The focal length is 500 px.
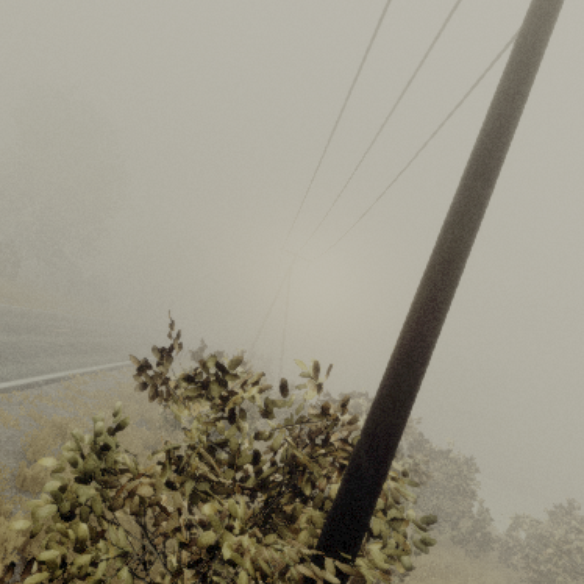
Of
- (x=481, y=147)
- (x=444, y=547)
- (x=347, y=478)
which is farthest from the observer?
(x=444, y=547)

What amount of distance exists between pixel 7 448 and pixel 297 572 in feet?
25.4

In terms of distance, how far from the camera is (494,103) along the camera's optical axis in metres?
4.20

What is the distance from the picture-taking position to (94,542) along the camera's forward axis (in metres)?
4.18

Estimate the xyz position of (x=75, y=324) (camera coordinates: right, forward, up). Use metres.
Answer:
(-13.22, 29.18, -1.90)

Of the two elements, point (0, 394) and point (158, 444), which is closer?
point (0, 394)

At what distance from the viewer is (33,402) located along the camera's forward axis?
1197cm

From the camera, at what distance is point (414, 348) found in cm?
389

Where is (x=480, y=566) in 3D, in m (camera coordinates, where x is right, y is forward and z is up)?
(4.97, 15.84, -7.39)

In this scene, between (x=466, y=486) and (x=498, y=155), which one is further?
(x=466, y=486)

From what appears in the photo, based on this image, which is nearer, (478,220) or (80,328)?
(478,220)

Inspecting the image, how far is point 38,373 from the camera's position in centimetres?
1439

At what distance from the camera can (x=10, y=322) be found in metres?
19.7

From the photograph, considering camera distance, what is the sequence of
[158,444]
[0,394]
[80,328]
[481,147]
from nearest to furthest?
[481,147] → [0,394] → [158,444] → [80,328]

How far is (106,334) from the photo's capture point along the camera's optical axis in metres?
30.8

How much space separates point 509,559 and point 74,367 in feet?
51.8
